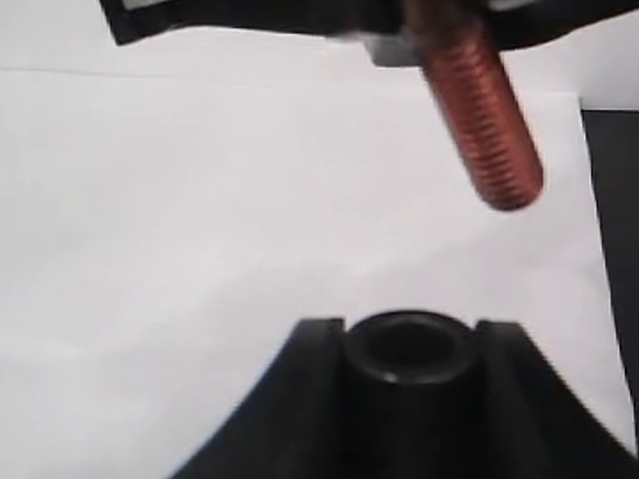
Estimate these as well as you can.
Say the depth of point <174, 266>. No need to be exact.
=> It's 56 cm away.
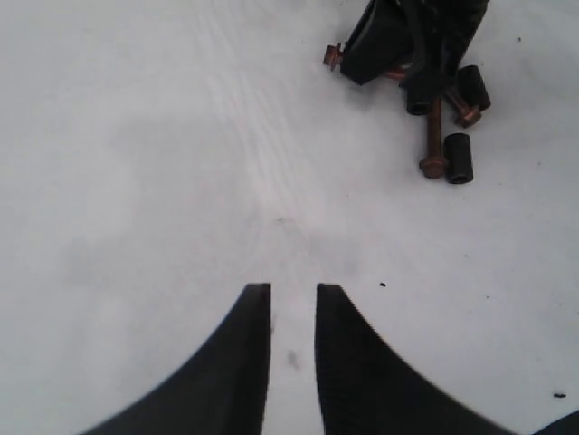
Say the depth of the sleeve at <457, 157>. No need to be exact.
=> It's 33 cm away.
